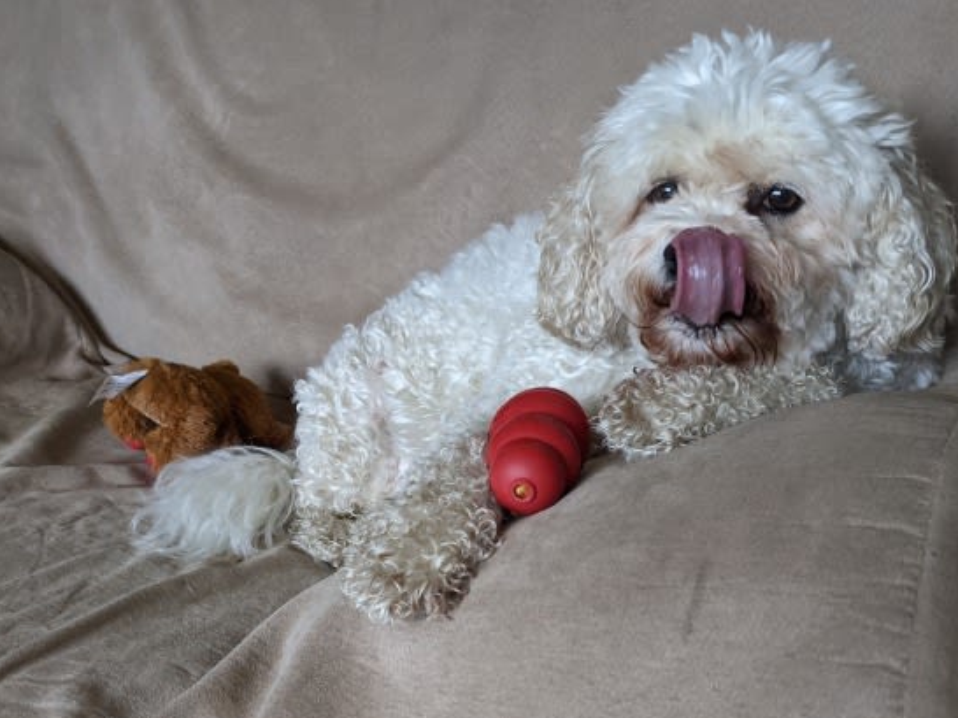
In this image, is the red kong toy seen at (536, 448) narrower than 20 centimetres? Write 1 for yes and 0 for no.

1

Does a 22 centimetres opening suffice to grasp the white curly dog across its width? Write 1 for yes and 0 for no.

1

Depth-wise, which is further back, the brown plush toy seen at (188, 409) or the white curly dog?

brown plush toy

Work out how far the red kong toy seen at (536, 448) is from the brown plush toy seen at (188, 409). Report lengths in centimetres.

39.6

